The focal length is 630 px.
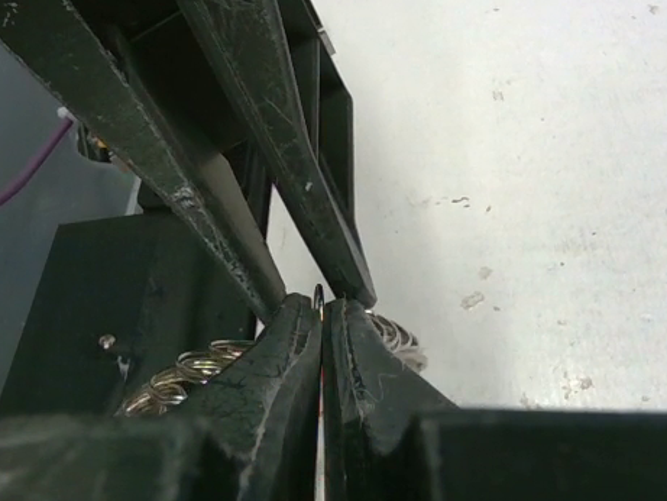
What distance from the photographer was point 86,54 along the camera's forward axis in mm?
140

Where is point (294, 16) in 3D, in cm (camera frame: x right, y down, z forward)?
(-1.1, -6.5, 17.4)

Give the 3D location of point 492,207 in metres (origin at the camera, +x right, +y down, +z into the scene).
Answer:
(0.084, -0.023, 0.332)

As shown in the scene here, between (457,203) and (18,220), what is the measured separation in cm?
28.0

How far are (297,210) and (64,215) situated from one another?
302 mm

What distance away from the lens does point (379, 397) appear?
86 millimetres

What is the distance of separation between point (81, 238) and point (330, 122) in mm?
250

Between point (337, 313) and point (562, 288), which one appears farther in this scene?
point (562, 288)

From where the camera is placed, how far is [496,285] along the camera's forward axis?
0.30 m

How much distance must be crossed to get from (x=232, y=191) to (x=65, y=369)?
21.2 centimetres

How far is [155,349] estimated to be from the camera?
1.066 feet

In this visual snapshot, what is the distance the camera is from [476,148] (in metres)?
0.36

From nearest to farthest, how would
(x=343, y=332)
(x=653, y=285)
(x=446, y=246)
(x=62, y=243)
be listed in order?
(x=343, y=332)
(x=653, y=285)
(x=446, y=246)
(x=62, y=243)

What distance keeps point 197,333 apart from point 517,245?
0.17 metres

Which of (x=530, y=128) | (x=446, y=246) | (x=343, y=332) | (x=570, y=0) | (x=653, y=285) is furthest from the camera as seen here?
(x=570, y=0)

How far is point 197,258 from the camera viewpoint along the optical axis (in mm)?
354

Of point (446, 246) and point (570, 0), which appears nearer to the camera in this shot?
point (446, 246)

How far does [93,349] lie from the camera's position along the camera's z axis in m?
0.33

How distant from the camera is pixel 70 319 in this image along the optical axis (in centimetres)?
34.8

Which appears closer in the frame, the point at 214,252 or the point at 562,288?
the point at 214,252

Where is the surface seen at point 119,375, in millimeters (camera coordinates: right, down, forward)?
(-109, 64, 320)

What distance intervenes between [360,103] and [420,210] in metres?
0.10

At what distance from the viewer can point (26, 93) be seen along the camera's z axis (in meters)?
0.49
